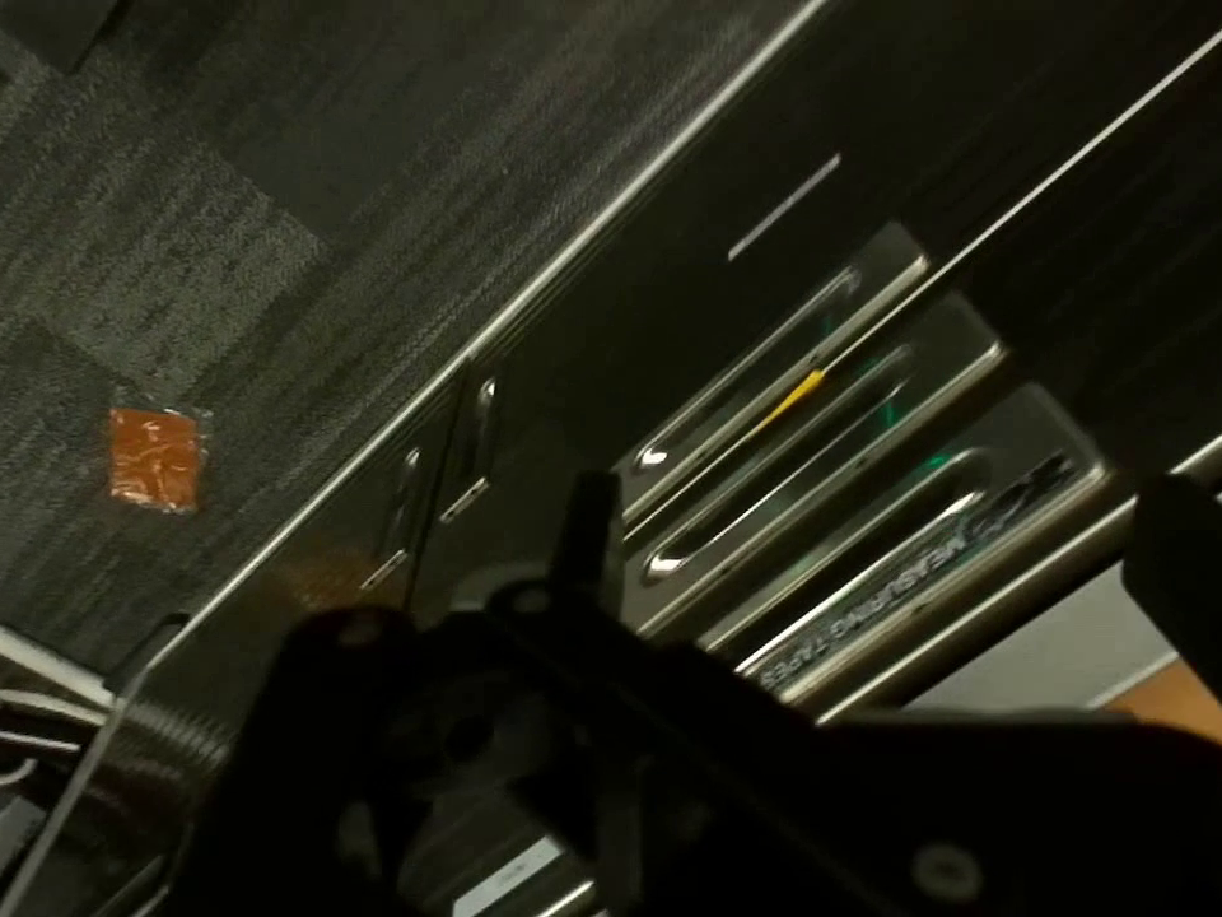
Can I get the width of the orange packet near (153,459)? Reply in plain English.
Looks like 0.12 m.

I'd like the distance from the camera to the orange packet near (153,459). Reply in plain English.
The orange packet near (153,459) sits about 1.28 m away.

